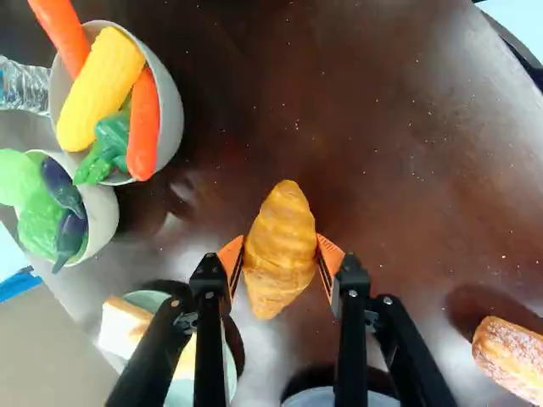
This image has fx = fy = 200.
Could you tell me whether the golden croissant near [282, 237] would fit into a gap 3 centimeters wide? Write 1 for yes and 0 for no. 0
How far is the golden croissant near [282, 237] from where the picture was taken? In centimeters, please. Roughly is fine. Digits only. 16
